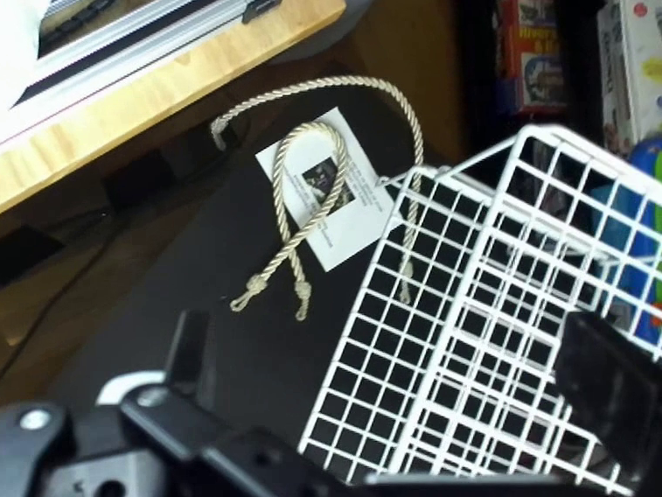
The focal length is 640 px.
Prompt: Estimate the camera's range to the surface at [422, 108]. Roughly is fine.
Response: 141 cm

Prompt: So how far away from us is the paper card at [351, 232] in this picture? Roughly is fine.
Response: 85 cm

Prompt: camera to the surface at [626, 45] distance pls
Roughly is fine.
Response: 111 cm

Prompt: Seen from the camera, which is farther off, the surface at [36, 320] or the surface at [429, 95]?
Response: the surface at [429, 95]

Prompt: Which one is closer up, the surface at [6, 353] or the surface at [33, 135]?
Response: the surface at [33, 135]

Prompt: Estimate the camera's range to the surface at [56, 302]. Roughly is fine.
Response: 118 cm

